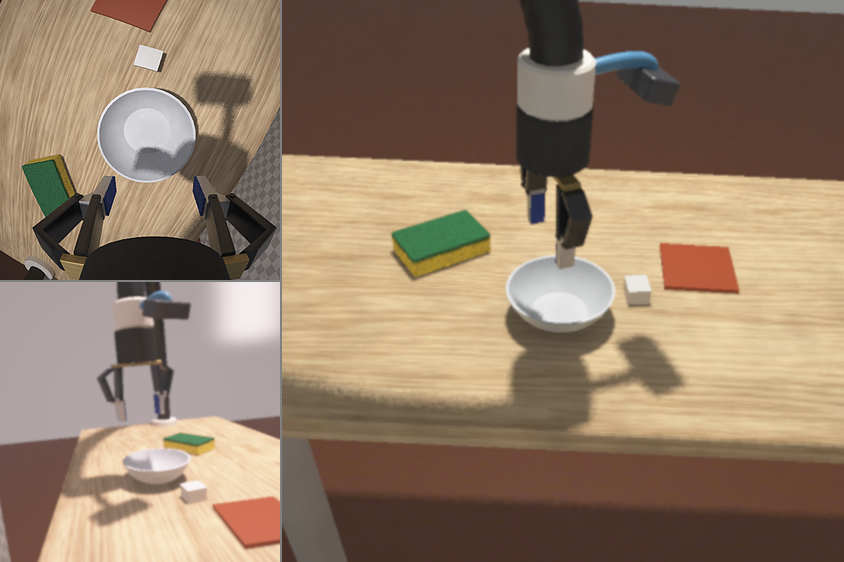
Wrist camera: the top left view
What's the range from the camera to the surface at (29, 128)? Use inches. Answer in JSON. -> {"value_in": 11.6}
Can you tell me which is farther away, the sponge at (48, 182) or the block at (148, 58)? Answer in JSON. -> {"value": "sponge"}
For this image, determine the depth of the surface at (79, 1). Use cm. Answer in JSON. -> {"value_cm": 22.9}
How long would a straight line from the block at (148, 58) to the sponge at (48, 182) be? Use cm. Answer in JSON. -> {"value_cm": 24.2}
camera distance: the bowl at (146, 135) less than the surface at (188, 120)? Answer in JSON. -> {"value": false}
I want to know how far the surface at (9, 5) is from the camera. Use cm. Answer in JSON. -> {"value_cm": 23.2}
